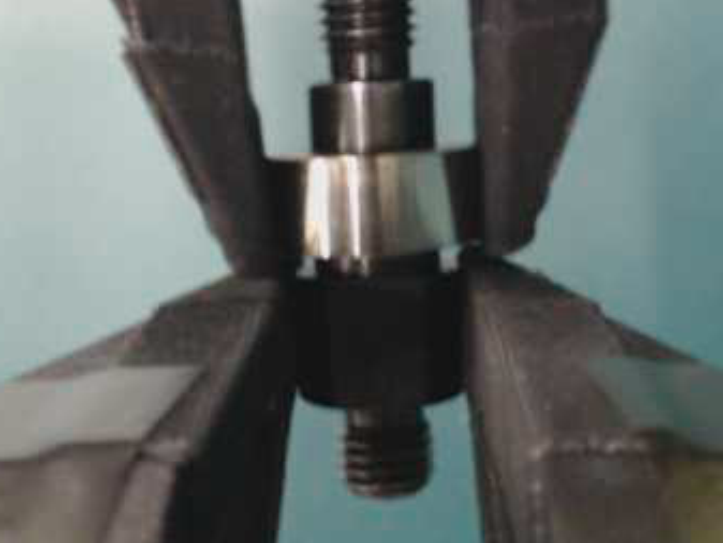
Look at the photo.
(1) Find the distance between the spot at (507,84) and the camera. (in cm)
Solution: Roughly 11.2 centimeters.
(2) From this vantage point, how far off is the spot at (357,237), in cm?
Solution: I'd estimate 13.8 centimeters.
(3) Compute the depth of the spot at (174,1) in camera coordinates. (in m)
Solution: Roughly 0.106 meters from the viewpoint.
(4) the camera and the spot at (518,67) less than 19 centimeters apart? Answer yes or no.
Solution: Yes.
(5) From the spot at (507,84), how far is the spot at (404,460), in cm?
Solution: About 5.4 centimeters, straight-line.
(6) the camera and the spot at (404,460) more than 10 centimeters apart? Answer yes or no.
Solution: Yes.
